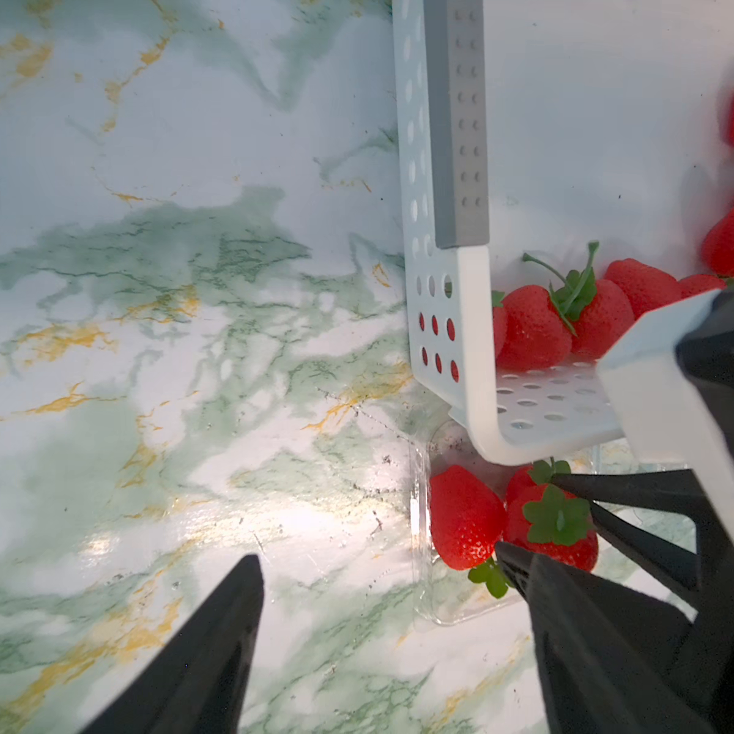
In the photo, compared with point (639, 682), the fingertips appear higher.
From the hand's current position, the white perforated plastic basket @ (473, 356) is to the right.
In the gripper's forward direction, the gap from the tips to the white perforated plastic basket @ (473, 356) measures 5 cm.
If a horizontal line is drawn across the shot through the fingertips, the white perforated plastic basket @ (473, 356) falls above it.
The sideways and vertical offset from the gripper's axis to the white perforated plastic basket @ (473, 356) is 3 cm to the right and 3 cm up.
